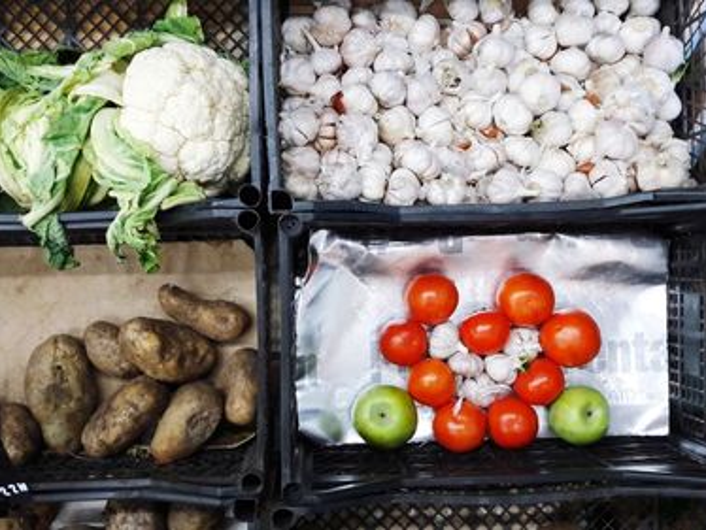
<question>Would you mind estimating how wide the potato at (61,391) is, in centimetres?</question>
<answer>9.0</answer>
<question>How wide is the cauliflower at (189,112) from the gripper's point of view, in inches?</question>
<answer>6.9</answer>
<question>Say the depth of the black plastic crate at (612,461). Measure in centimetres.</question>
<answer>112.0</answer>
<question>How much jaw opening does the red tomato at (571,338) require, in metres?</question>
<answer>0.072</answer>
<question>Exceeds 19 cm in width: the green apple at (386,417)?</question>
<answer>no</answer>
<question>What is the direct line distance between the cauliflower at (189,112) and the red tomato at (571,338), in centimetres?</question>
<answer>53.2</answer>
